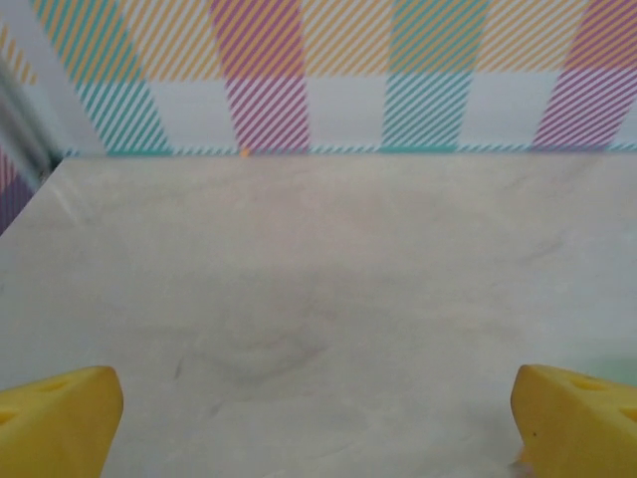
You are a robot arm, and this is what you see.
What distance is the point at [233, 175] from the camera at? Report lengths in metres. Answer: 0.430m.
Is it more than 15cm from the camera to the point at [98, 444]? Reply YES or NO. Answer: NO.
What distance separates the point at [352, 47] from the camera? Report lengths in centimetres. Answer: 39.0cm.
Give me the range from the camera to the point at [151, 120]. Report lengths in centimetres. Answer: 46.2cm.
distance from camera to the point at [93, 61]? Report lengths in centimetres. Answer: 41.4cm.
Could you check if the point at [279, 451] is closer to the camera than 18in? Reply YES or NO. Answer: YES.
